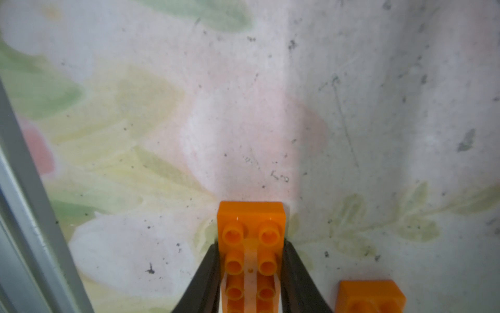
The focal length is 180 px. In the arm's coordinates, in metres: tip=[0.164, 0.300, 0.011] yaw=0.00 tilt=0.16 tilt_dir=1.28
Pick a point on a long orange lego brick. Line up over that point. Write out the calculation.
Long orange lego brick: pixel (251, 214)
Where the gripper would land: (248, 253)
Gap right in the image ≈ 0.000 m
Gap up in the image ≈ 0.027 m
Image right, in the arm's axes = (cos(yaw), sin(yaw)) = (cos(0.00), sin(0.00)) = (1.000, 0.000)
Image up, in the arm's axes = (-sin(yaw), cos(yaw)) = (0.000, 1.000)
Move = gap right × image right + gap up × image up = 0.000 × (1.000, 0.000) + 0.027 × (0.000, 1.000) = (0.000, 0.027) m
Target = tip + move = (0.164, 0.300) + (0.000, 0.027) = (0.164, 0.327) m
Length of the move = √(0.000² + 0.027²) = 0.027 m
Lined up to begin with (within 0.02 m)? 0.027 ≥ 0.02, so no
